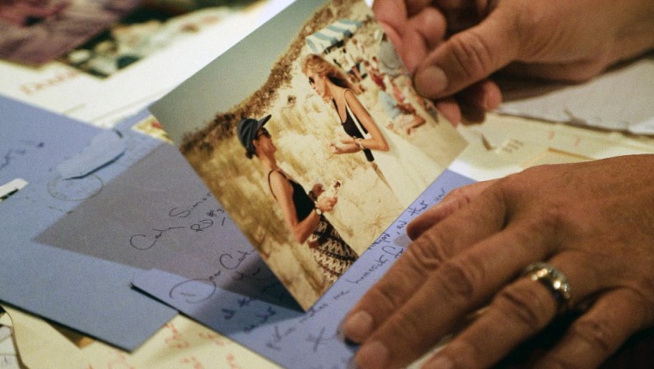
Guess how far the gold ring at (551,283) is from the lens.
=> 22.9 cm.
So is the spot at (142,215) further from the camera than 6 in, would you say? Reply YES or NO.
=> YES.
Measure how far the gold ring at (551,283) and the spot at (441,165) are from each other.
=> 11.2 cm.
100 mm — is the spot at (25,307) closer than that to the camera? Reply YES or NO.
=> NO.
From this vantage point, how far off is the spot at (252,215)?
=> 25.1 cm.
